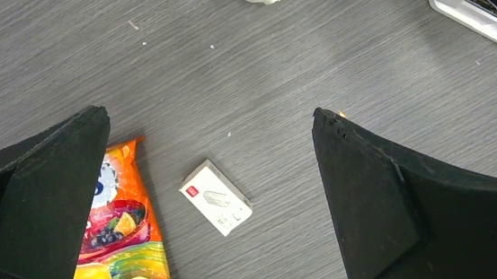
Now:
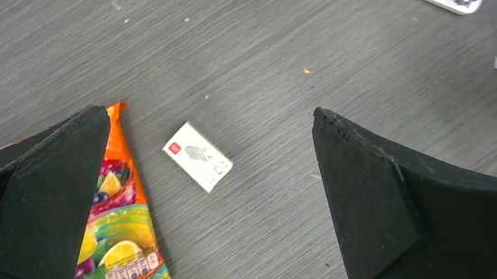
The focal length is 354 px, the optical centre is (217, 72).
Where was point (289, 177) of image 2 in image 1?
[310, 223]
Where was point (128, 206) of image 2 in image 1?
[143, 244]
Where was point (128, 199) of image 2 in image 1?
[142, 238]
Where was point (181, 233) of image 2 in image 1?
[194, 266]
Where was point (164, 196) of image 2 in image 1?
[179, 230]
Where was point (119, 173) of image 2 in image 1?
[134, 213]
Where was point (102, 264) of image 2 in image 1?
out of view
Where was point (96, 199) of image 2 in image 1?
[111, 238]
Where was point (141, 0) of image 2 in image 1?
[162, 20]
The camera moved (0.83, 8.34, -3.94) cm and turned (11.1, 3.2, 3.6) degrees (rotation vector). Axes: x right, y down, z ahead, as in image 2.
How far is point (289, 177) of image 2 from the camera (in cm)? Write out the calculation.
Same point in image 1: (310, 223)
Lens distortion: small
Corrected for the turn = (310, 223) rotated by (-11.1, -3.2, -3.6) degrees = (310, 303)
Parallax in y = 303 - 177 = 126 px
Pixels from centre = 303 - 72 = 231 px
Depth = (focal length * move down - pixels from centre * move ahead) / parallax = (354 * 8.34 - 231 * (-3.94)) / 126 = (2952.36 - (-910.14)) / 126 = 3862.5 / 126 = 30.7 cm
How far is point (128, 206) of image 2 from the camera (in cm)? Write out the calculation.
Same point in image 1: (143, 244)
Lens distortion: small
Corrected for the turn = (143, 244) rotated by (-11.1, -3.2, -3.6) degrees = (126, 348)
Parallax in y = 348 - 206 = 142 px
Pixels from centre = 348 - 72 = 276 px
Depth = (focal length * move down - pixels from centre * move ahead) / parallax = (354 * 8.34 - 276 * (-3.94)) / 142 = (2952.36 - (-1087.44)) / 142 = 4039.8 / 142 = 28.4 cm
